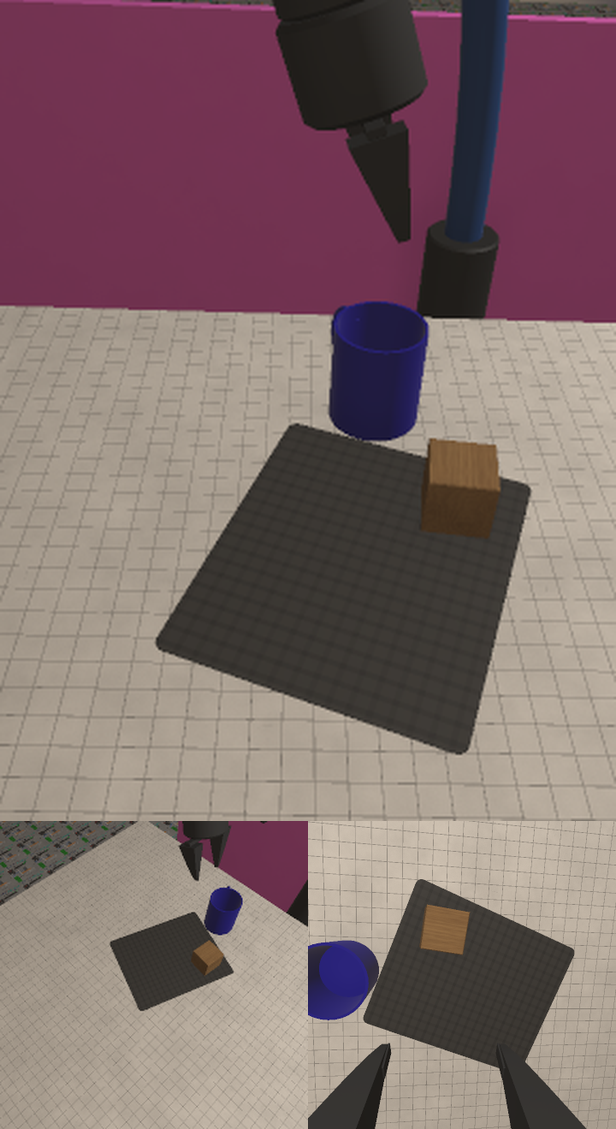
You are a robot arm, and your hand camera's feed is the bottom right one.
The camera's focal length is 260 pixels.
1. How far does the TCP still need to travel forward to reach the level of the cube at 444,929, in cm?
about 20.4 centimeters
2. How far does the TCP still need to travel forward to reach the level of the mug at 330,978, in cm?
about 21.1 centimeters
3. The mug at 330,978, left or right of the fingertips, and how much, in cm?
left by 15.9 centimeters
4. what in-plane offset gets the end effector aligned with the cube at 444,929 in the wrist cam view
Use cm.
right by 0.0 centimeters, up by 0.1 centimeters
